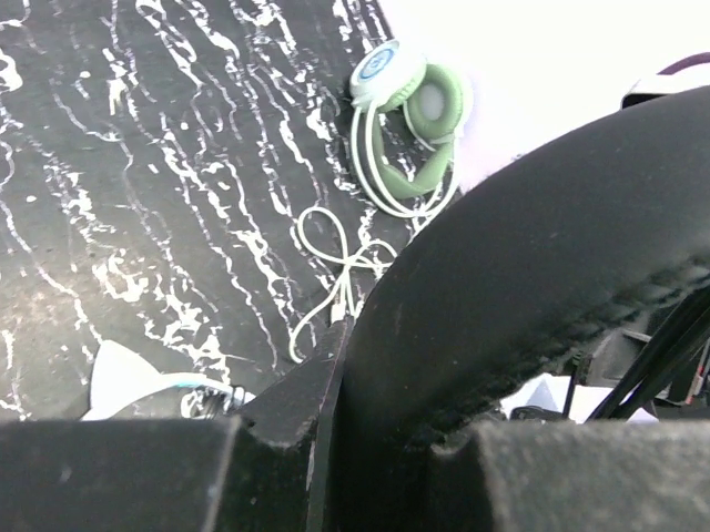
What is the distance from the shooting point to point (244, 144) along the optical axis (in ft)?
1.710

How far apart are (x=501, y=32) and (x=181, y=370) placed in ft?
2.005

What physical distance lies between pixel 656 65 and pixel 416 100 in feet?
1.007

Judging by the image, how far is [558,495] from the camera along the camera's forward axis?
3.0 cm

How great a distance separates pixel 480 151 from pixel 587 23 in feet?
0.739

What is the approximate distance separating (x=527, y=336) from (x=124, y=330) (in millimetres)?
408

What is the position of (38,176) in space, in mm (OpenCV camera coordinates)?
(-249, -70, 386)

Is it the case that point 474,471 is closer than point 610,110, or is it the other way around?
point 474,471

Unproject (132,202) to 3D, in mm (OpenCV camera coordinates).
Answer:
(-195, -56, 429)

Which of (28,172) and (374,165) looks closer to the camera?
(28,172)

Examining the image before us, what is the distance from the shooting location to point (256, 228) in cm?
50.7

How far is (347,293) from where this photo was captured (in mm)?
568

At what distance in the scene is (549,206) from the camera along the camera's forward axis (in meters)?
0.062

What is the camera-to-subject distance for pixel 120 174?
428 millimetres

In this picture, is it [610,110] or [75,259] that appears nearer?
[75,259]

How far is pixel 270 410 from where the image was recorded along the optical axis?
80 millimetres

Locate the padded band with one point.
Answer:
(601,244)

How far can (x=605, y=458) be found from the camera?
0.103ft
